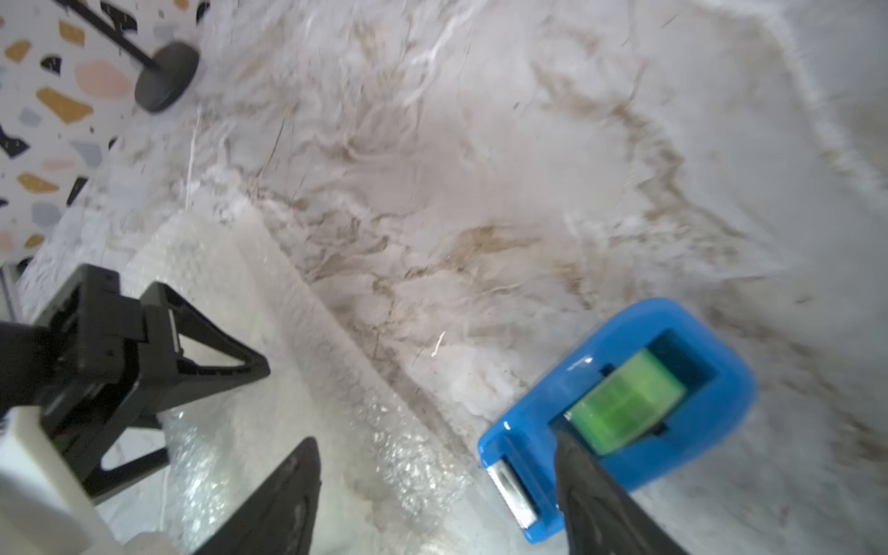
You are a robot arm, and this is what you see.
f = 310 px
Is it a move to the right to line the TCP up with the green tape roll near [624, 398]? Yes.
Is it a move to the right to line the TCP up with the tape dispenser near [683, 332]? Yes.
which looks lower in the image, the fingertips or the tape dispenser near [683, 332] In the image, the fingertips appear lower than the tape dispenser near [683, 332].
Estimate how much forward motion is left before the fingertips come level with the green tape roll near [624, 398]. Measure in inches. 1.0 inches ahead.
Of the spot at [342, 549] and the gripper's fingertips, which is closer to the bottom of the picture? The spot at [342, 549] is nearer the bottom of the picture than the gripper's fingertips.
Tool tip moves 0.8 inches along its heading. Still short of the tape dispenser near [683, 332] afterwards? Yes.
